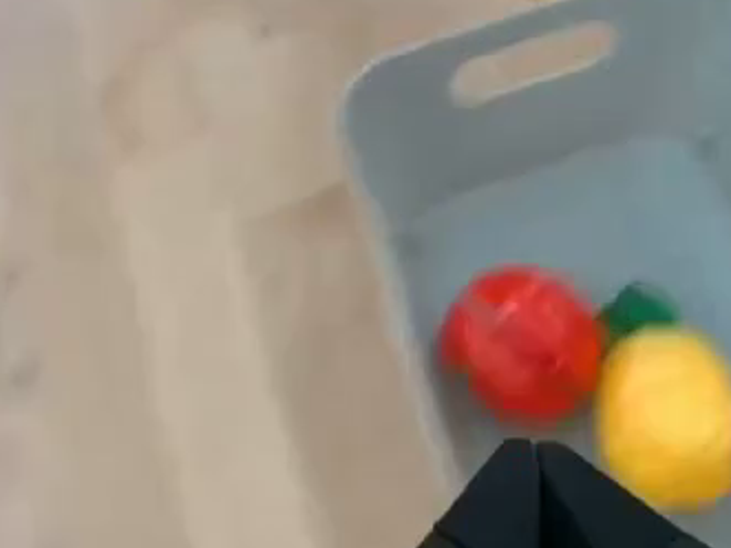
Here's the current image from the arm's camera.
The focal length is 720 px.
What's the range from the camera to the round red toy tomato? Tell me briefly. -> Close to 22.7 centimeters.
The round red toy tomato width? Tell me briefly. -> Something like 5.2 centimeters.
